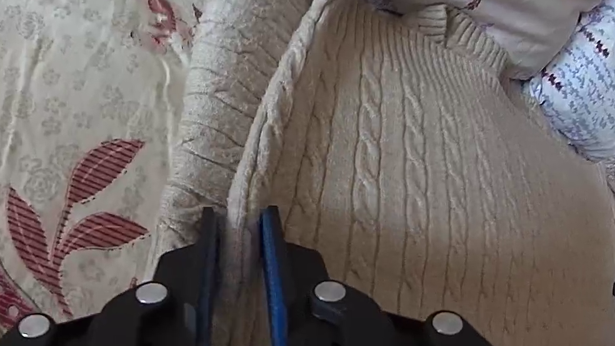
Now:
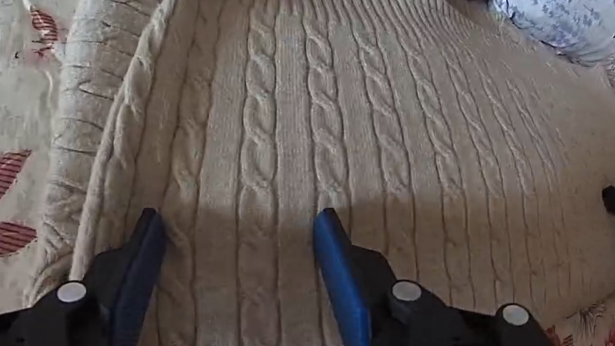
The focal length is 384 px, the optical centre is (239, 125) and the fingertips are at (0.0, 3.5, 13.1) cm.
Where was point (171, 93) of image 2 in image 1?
[302, 122]
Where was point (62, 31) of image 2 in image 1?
[180, 22]
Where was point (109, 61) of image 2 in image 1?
[246, 75]
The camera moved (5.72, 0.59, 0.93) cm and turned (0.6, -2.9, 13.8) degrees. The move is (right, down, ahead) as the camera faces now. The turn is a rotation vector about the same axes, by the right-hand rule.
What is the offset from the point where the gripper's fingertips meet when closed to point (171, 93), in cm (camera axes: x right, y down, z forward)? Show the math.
Match in image 1: (302, 122)
Lens distortion: small
With the camera's turn undone = (302, 122) rotated by (-0.6, 2.9, -13.8) degrees = (320, 109)
Parallax in x = 320 − 171 = 149 px
Pixels from centre = 320 − 239 = 81 px
Depth = (focal length × move right − pixels from centre × move ahead) / parallax = (384 × 5.72 − 81 × 0.93) / 149 = (2196.48 − 75.33) / 149 = 2121.15 / 149 = 14.2 cm
Right of the camera = (x − centre x) × depth / focal length = (171 − 239) × 14.2 / 384 = -2.5 cm
Down from the camera = (y − centre y) × depth / focal length = (93 − 125) × 14.2 / 384 = -1.2 cm
From the fingertips = (right, down, depth) − fingertips = (-2.5, -1.2, 14.2) − (0.0, 3.5, 13.1) = (-2.5, -4.7, 1.1) cm
Between the fingers? no
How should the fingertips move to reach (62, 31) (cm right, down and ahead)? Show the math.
Match in image 1: (180, 22)
Lens distortion: too large to triangulate
Depth ≈ 17.1 cm
Right of the camera ≈ -8.8 cm
Down from the camera ≈ -4.6 cm
From the fingertips = (right, down, depth) − fingertips = (-8.8, -4.6, 17.1) − (0.0, 3.5, 13.1) = (-8.8, -8.1, 4.0) cm
Between the fingers? no
